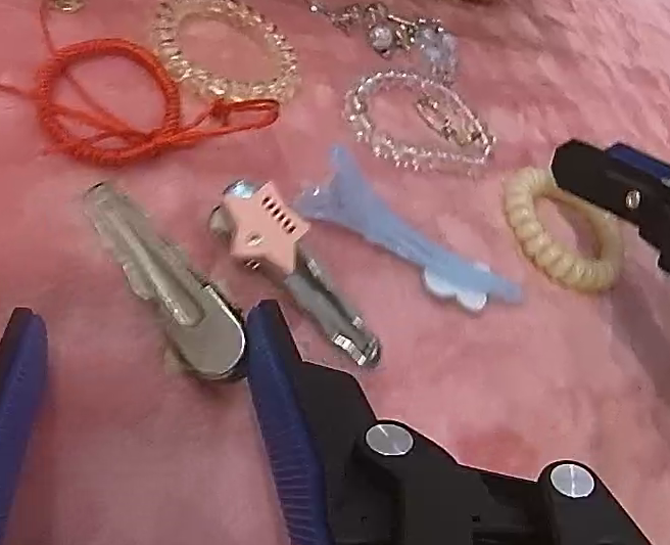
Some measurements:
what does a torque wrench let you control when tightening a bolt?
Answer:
How much torque is applied
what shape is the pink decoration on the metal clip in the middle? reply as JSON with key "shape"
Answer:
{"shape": "star"}
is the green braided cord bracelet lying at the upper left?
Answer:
There's a braided cord bracelet at the upper left, but it's red-orange, not green.
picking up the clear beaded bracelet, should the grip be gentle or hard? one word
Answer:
Gentle
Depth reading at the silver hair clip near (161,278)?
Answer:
13.6 cm
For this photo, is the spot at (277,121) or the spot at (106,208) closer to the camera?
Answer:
the spot at (106,208)
